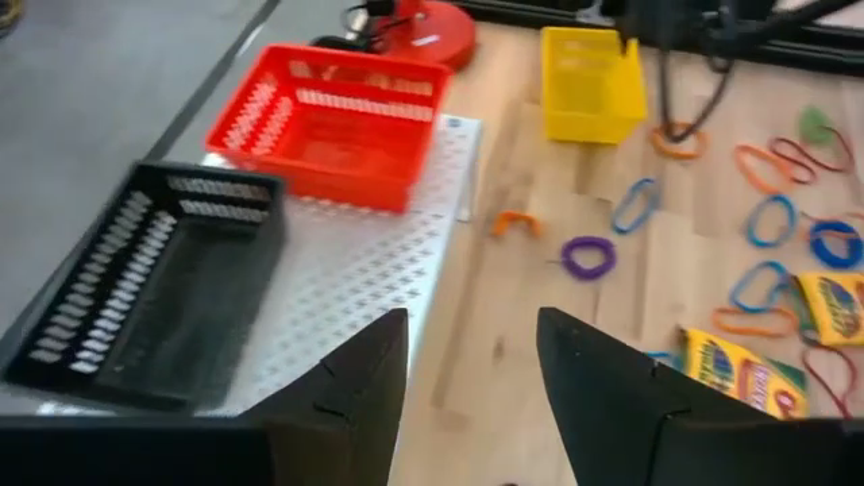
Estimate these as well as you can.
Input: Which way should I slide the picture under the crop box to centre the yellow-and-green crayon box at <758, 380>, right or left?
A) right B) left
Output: B
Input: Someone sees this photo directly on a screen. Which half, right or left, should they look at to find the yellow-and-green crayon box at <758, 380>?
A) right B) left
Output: A
